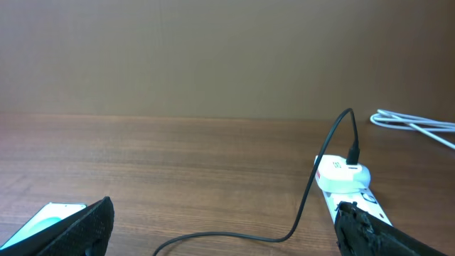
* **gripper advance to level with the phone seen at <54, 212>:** 17.4 cm
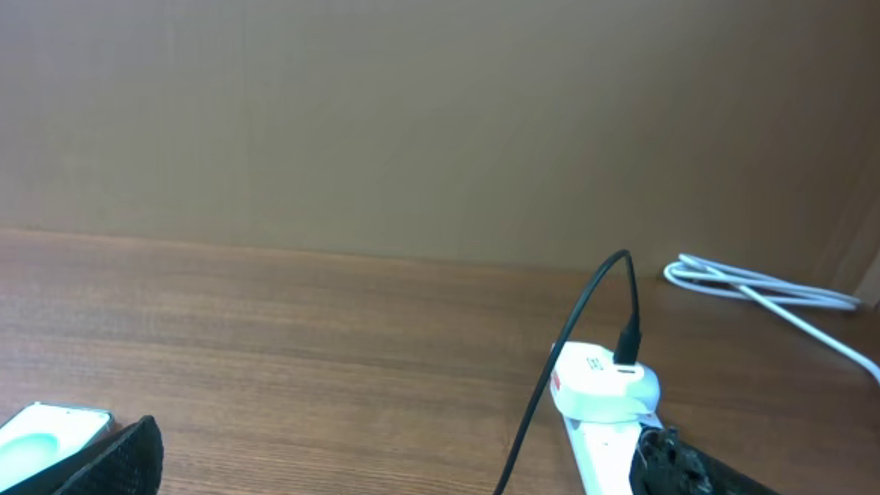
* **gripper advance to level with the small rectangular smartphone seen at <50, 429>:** 18.0 cm
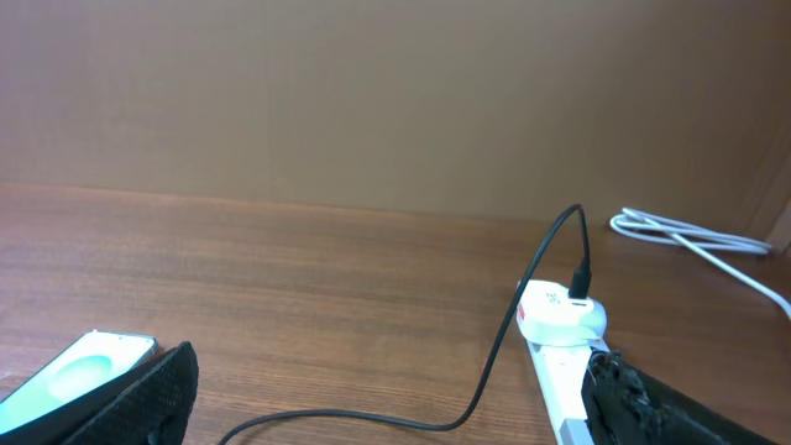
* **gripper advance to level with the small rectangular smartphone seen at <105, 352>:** 17.9 cm
